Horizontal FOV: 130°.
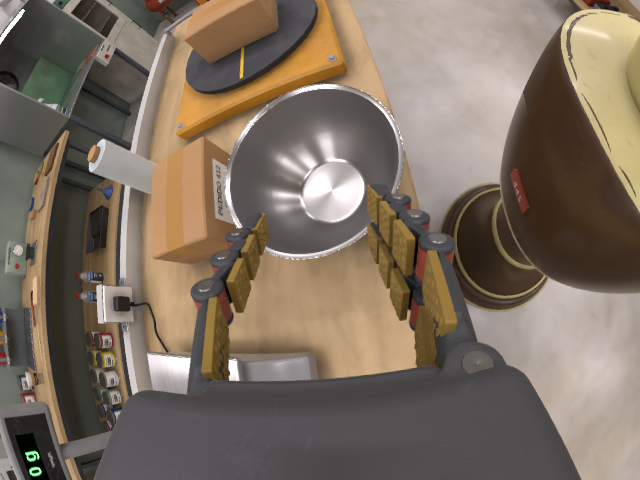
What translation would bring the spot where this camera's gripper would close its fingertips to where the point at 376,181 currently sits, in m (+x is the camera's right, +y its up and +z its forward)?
(0.089, 0.087, 0.257)

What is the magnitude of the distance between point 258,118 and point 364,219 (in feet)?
0.750

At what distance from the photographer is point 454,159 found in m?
1.226

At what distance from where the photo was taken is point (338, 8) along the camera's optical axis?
559mm

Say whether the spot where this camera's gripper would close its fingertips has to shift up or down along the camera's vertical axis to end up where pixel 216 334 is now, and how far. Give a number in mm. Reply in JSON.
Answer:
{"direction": "down", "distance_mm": 36}

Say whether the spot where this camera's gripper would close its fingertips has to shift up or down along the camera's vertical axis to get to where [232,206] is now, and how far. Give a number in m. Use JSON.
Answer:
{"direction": "up", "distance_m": 0.044}

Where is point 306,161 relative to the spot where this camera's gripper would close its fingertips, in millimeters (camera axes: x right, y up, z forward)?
(-23, 135, 317)

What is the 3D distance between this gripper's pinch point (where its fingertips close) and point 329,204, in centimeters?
30.8

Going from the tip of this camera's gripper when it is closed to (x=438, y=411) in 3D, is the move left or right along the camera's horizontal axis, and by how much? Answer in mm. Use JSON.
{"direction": "right", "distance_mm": 22}

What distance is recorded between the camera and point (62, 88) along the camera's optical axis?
152.5 centimetres

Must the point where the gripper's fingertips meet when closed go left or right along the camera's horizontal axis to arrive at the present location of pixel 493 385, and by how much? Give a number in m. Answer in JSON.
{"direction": "right", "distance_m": 0.035}

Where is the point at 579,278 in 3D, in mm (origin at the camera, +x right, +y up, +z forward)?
(344, -51, 259)

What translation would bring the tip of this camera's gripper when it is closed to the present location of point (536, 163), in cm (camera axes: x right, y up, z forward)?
(25.6, 8.6, 8.6)

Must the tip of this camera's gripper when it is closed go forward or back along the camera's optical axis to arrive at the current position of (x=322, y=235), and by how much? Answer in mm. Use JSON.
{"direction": "forward", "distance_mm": 271}

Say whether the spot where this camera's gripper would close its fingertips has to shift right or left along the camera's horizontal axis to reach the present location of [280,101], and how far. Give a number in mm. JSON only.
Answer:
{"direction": "left", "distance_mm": 60}

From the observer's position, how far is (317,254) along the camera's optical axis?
0.334m

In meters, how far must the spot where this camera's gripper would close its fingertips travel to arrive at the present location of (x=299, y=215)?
0.309

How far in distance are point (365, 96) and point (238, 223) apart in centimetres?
25.0

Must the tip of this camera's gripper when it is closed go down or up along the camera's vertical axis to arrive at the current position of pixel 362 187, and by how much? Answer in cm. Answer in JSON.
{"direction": "up", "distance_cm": 8.2}

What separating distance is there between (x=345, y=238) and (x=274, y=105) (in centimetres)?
23.4
